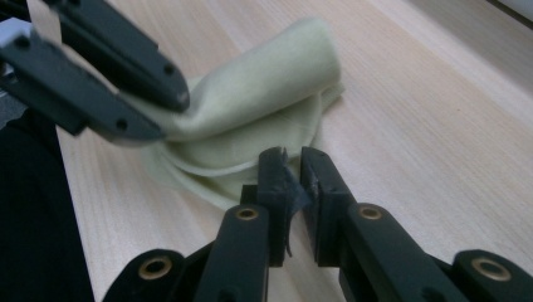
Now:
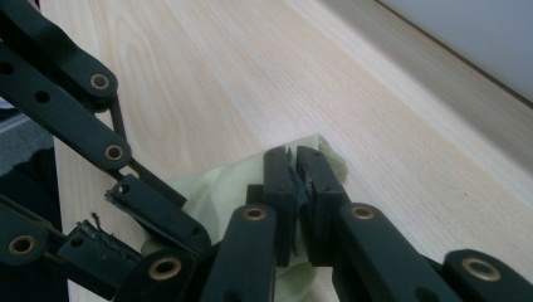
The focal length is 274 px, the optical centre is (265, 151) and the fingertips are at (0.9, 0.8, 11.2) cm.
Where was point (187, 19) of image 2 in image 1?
out of view
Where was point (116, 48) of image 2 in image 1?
out of view
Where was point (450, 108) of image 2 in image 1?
[447, 31]
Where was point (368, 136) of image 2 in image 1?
[365, 60]
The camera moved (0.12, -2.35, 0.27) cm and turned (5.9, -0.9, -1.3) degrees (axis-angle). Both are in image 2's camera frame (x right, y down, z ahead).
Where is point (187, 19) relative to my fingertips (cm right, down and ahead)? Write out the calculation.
Same point in image 1: out of view, so can't triangulate
Depth ~ 22.2 cm
Right of the camera = (x - centre x) * depth / focal length = (187 - 265) * 22.2 / 274 = -6.3 cm
Down from the camera = (y - centre y) * depth / focal length = (19 - 151) * 22.2 / 274 = -10.7 cm
From the fingertips = (right, down, depth) - fingertips = (-6.3, -10.7, 22.2) - (0.9, 0.8, 11.2) = (-7.2, -11.5, 11.0) cm
Between the fingers? no
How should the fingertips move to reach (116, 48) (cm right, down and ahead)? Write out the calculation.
Same point in image 1: out of view, so can't triangulate
Depth ~ 21.5 cm
Right of the camera ~ -11.8 cm
Down from the camera ~ -8.2 cm
From the fingertips = (right, down, depth) - fingertips = (-11.8, -8.2, 21.5) - (0.9, 0.8, 11.2) = (-12.7, -9.0, 10.3) cm
Between the fingers? no
